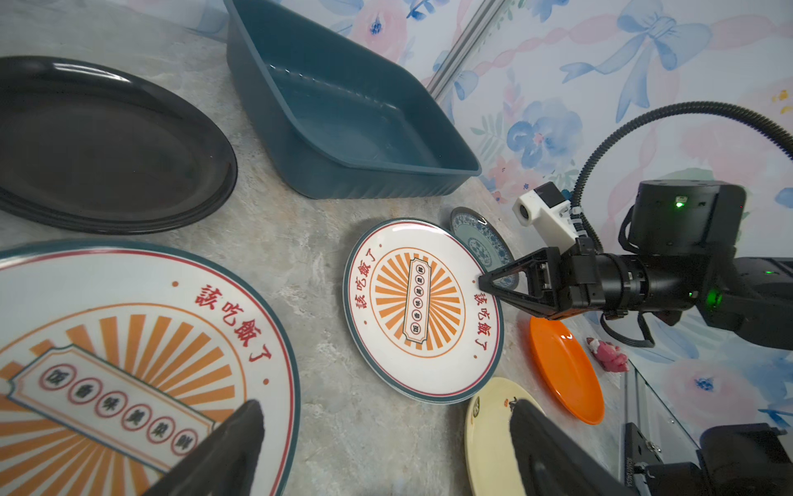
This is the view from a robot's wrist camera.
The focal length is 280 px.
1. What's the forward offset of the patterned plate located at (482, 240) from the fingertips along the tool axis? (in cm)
Approximately 37.1 centimeters.
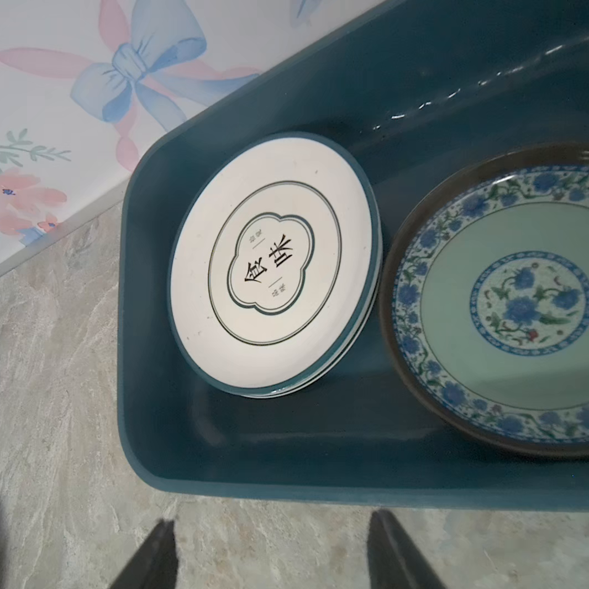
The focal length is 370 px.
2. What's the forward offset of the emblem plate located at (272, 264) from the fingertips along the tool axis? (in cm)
Approximately 20.5 centimeters.
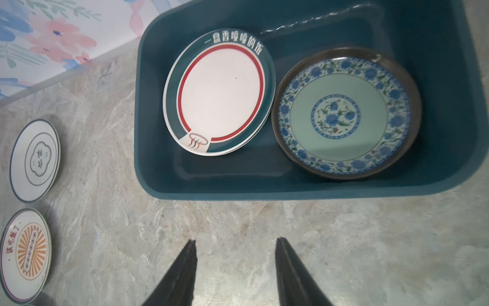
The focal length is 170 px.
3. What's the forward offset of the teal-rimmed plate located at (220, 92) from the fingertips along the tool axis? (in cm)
Approximately 20.8 centimeters.
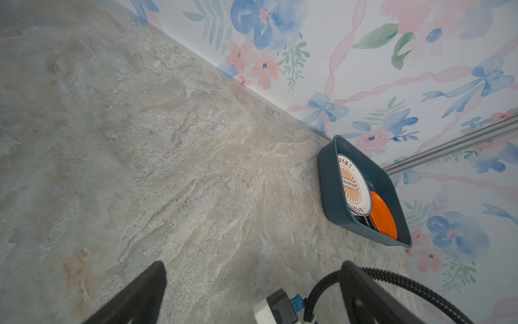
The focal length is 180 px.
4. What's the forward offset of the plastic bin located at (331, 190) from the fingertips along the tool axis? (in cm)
Approximately 30.9 centimeters.
